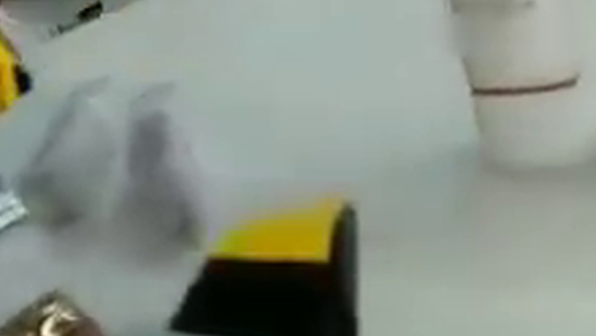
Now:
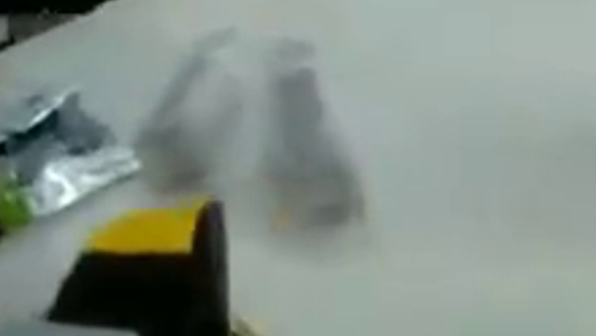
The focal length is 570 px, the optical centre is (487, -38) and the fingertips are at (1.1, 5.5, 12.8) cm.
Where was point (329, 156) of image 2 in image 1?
[177, 194]
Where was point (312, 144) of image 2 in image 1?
[160, 184]
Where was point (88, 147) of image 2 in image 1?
out of view
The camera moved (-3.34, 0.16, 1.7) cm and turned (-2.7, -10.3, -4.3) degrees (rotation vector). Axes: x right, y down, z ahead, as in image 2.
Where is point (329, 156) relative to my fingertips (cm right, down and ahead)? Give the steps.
In image 1: (177, 194)
Lens distortion: too large to triangulate
Estimated depth ~ 16.1 cm
Right of the camera ~ -4.8 cm
Down from the camera ~ 5.9 cm
Offset = (right, down, depth) - fingertips = (-4.8, 5.9, 16.1) - (1.1, 5.5, 12.8) = (-5.9, 0.4, 3.3) cm
Would the fingertips close on that exact spot? no
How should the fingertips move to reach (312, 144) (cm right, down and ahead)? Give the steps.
In image 1: (160, 184)
Lens distortion: too large to triangulate
Estimated depth ~ 16.7 cm
Right of the camera ~ -5.5 cm
Down from the camera ~ 5.8 cm
Offset = (right, down, depth) - fingertips = (-5.5, 5.8, 16.7) - (1.1, 5.5, 12.8) = (-6.6, 0.3, 3.9) cm
Would the fingertips close on that exact spot? no
